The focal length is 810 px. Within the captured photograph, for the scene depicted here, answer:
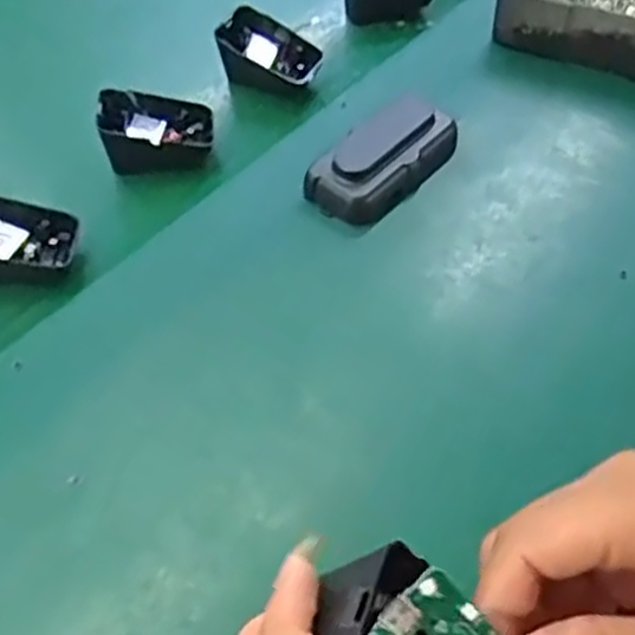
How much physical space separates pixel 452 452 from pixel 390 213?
0.157 meters

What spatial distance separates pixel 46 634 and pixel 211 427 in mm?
115

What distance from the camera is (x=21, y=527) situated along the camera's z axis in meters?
0.390

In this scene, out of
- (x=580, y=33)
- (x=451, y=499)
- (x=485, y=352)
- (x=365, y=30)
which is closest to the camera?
(x=451, y=499)

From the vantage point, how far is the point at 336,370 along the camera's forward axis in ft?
1.430

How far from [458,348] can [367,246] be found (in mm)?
84

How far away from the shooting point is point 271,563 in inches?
14.86

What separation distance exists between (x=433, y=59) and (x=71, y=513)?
40.2cm

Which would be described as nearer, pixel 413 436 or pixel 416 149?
pixel 413 436

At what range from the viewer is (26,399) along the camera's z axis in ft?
1.404

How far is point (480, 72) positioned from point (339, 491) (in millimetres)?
347

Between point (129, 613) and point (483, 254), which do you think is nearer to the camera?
point (129, 613)

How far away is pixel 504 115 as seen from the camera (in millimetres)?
552

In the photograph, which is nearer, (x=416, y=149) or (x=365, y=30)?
(x=416, y=149)

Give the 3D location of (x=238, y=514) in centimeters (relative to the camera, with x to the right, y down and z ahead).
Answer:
(-3.7, 9.4, 39.0)

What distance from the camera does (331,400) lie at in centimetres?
42.7

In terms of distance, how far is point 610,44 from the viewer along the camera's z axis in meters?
0.554

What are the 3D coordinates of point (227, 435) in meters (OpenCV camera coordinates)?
(-0.044, 0.060, 0.413)

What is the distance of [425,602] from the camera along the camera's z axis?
21.2cm

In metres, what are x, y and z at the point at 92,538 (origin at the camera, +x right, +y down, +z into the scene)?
(-0.101, 0.102, 0.385)

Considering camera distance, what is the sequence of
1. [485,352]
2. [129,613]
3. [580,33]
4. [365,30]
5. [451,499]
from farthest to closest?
1. [365,30]
2. [580,33]
3. [485,352]
4. [451,499]
5. [129,613]

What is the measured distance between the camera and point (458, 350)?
0.447 metres

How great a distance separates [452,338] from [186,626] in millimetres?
202
